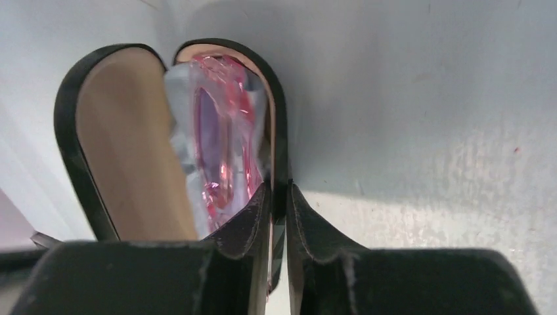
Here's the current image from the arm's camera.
- camera to the spot at pixel (213, 132) distance pls
Report lengths in centimeters. Answer in a sentence.
- The range from the camera to the spot at pixel (213, 132) is 13.9 centimetres.
- Next: the spot at pixel (316, 207) or the spot at pixel (387, 130), which is closer to the camera? Answer in a sentence.
- The nearer to the camera, of the spot at pixel (316, 207) and the spot at pixel (387, 130), is the spot at pixel (387, 130).
- How far back from the lens is the spot at pixel (347, 26) (centimeters)? Answer in a sentence.
- Measured from the camera, the spot at pixel (347, 26) is 10.2 centimetres away.
- How far does the camera sit from the spot at pixel (65, 97) (centimeters)? Tell me briefly.
- The depth of the spot at pixel (65, 97) is 11.1 centimetres.
